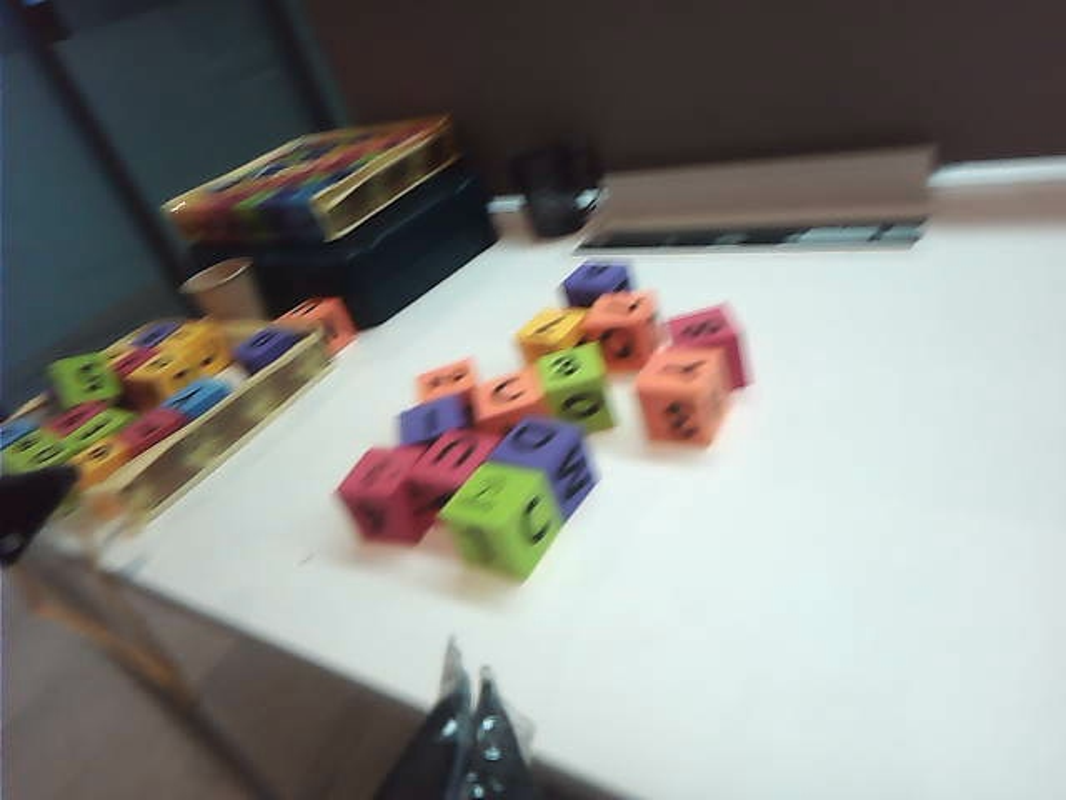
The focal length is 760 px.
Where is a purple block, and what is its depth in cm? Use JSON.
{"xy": [550, 445], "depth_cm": 50.7}
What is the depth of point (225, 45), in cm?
326.0
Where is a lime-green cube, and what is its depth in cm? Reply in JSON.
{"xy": [505, 517], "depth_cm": 45.9}
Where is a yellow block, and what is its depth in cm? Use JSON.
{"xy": [553, 332], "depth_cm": 63.9}
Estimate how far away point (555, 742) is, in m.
0.383
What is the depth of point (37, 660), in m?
1.745
